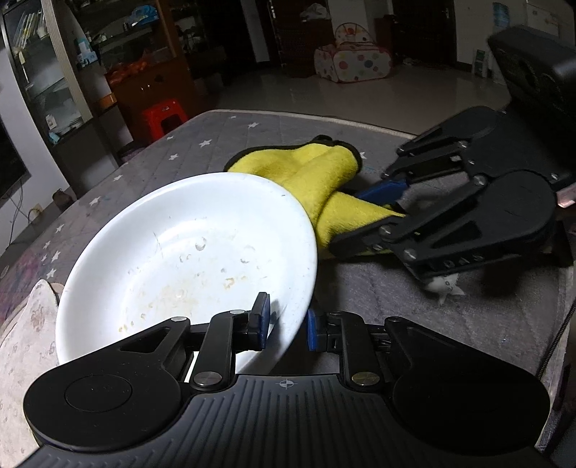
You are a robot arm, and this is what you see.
<question>Estimate how far from the lens the spot at (408, 284) is. (Unit: cm)</question>
<answer>18</answer>
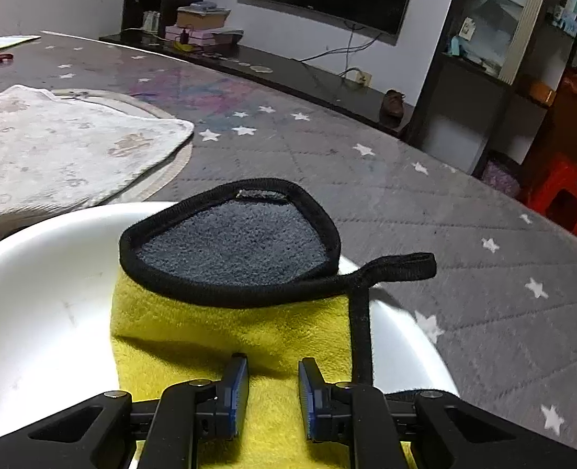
<question>Estimate how far from the lens the spot at (157, 324) is. (Unit: cm)</question>
<answer>14</answer>
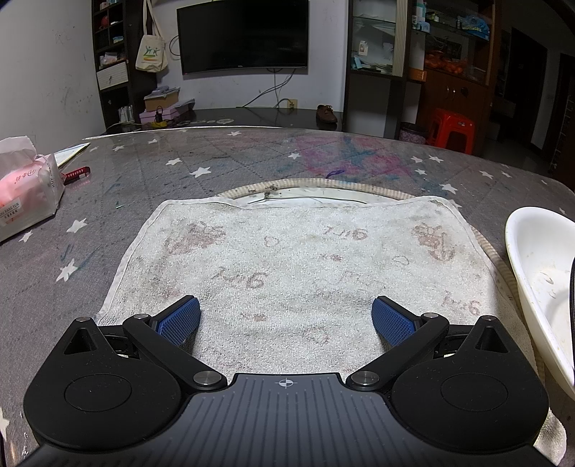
<question>Estimate how far from the lens the spot at (167, 83) is. (Unit: cm)</question>
<answer>193</answer>
